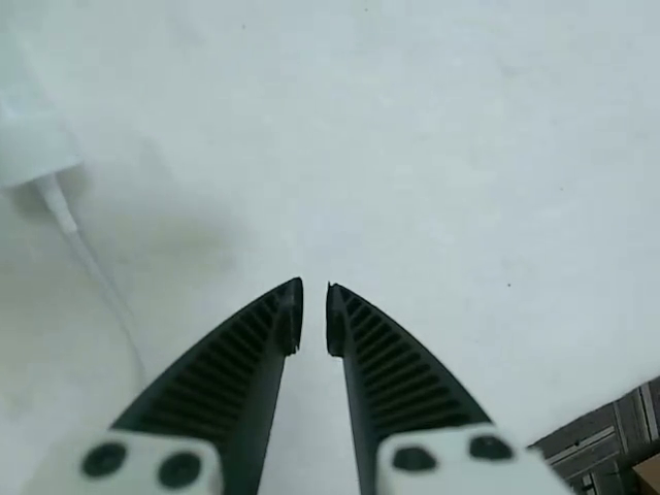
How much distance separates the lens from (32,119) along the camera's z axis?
0.149 m

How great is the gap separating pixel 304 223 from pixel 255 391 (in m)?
0.083

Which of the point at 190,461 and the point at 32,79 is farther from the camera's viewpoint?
the point at 32,79

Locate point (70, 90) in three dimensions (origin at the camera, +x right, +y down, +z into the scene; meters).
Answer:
(-0.086, -0.050, 0.149)

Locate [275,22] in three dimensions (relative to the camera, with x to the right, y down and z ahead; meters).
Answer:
(-0.021, -0.074, 0.153)

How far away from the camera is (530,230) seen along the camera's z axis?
7.46 inches

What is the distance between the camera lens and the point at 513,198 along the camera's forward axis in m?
0.184

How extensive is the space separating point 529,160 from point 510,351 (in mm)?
82

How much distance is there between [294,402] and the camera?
19.5cm

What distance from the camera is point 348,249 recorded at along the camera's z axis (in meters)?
0.175

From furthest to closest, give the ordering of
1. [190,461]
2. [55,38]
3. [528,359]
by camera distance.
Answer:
[528,359] > [55,38] > [190,461]

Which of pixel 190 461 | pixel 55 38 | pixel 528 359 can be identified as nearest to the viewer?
pixel 190 461

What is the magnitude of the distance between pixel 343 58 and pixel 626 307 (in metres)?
0.165

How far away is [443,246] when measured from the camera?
0.182 metres

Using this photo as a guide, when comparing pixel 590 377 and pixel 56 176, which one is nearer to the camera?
pixel 56 176

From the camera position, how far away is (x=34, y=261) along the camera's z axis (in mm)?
160

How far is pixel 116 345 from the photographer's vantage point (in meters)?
0.171

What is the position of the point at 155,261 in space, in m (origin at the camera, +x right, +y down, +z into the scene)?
(-0.066, 0.005, 0.165)

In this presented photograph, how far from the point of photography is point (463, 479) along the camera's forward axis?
2.78 inches

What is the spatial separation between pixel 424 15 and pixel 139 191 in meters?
0.114

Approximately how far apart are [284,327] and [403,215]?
0.075 meters

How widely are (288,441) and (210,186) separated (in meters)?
0.113
